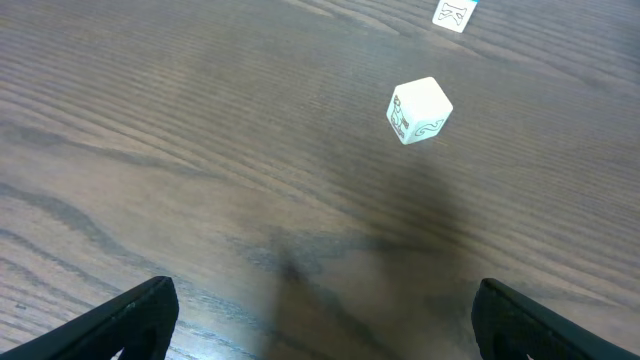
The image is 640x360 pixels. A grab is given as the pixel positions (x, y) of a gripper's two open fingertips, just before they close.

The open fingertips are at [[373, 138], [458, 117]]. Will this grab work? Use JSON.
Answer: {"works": true}

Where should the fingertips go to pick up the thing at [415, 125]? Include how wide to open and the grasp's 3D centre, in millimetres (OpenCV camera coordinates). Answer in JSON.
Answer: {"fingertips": [[391, 91], [420, 154]], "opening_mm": 56, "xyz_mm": [59, -42, 230]}

